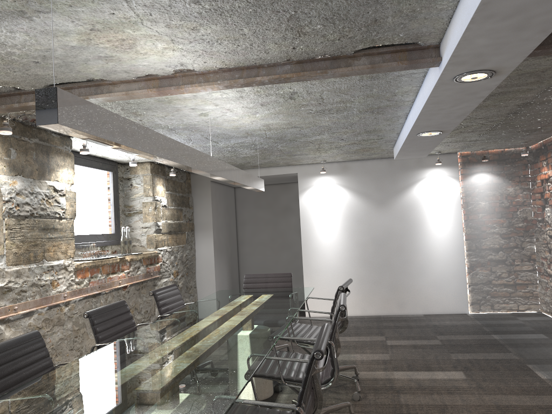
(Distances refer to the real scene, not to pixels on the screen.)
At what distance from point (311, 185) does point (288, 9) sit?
4882 millimetres

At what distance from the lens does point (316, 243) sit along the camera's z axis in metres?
6.71

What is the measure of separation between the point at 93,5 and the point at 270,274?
322cm

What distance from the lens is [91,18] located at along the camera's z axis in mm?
1898

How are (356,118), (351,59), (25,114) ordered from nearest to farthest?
(351,59) < (25,114) < (356,118)

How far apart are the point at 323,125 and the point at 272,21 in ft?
7.23

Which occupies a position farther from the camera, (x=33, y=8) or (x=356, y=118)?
(x=356, y=118)

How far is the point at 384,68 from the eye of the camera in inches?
96.0

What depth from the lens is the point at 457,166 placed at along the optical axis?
6421 millimetres

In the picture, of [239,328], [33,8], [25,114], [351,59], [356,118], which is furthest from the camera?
[356,118]

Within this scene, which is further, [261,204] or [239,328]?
[261,204]

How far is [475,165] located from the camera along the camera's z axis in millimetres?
5517

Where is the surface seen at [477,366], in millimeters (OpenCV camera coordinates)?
(1724, 1364, 4092)

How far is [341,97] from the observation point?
10.8 ft

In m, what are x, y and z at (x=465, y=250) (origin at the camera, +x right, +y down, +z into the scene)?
(2.50, 0.58, 6.31)

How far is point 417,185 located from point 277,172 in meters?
1.94

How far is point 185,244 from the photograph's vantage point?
6631 mm

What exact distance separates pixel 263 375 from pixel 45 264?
2.05 metres

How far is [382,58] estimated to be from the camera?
2459 millimetres

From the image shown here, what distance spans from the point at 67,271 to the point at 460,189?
16.1ft

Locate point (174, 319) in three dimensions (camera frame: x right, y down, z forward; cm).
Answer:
(-67, 74, 315)

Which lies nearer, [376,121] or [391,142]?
[376,121]

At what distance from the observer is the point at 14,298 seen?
3325 mm
